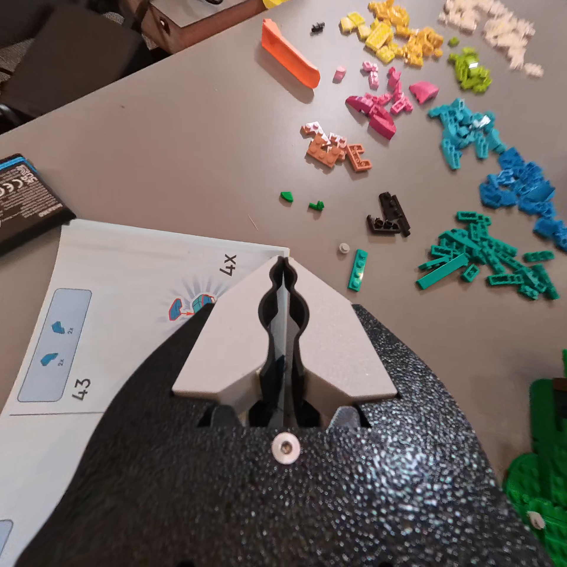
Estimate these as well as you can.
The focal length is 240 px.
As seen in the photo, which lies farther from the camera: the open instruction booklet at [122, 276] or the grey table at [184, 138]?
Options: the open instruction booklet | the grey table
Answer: the grey table
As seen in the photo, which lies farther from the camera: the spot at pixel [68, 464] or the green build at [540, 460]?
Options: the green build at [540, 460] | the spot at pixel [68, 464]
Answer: the green build at [540, 460]
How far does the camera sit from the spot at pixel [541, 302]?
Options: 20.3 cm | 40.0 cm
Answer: 20.3 cm
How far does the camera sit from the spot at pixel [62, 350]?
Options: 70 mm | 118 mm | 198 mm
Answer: 118 mm
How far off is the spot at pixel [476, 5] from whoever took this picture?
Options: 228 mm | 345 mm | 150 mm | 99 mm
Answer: 345 mm
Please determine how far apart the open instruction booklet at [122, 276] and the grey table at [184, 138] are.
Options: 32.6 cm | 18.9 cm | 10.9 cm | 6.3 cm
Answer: 10.9 cm
